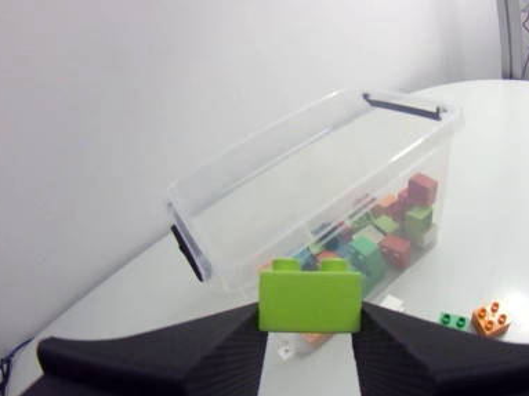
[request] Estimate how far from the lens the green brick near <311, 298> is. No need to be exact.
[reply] I'd estimate 10 centimetres.
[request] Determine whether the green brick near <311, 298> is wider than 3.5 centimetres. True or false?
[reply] false
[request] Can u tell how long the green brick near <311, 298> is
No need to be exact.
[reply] around 3 centimetres
